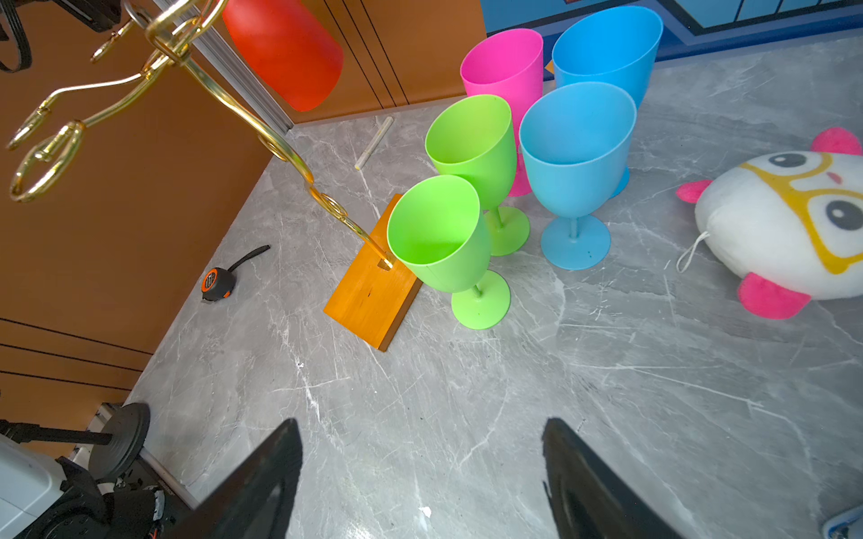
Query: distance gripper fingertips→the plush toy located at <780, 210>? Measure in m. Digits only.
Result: 0.318
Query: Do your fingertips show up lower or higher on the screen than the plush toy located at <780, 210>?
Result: lower
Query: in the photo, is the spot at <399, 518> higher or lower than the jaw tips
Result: lower
